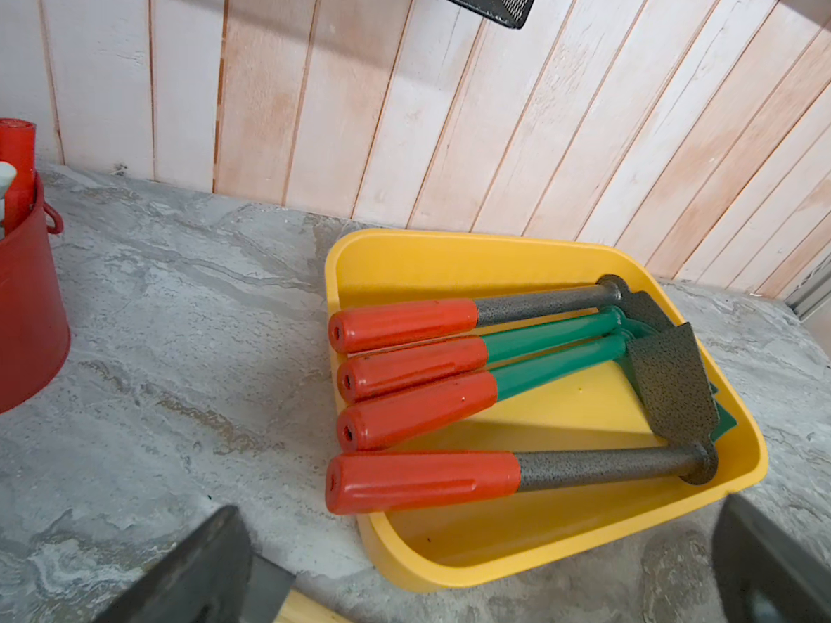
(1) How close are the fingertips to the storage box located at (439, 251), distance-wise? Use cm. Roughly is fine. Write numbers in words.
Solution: Thirty-two centimetres
